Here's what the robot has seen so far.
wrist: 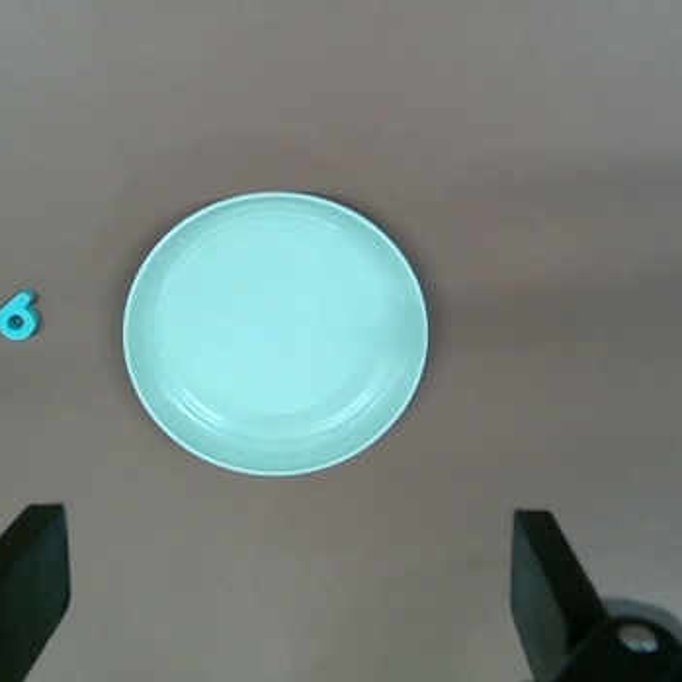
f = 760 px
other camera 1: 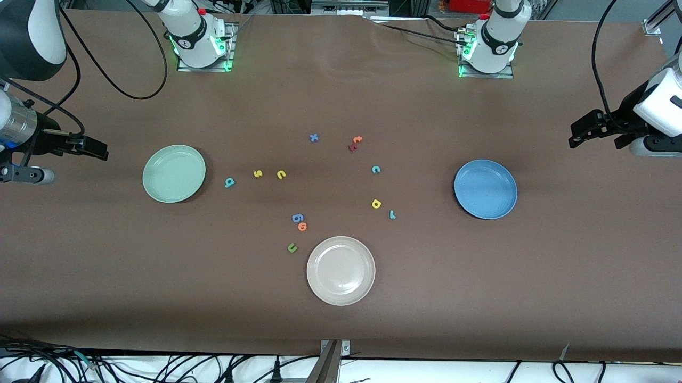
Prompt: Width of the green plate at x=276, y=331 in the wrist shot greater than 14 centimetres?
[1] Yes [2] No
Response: 1

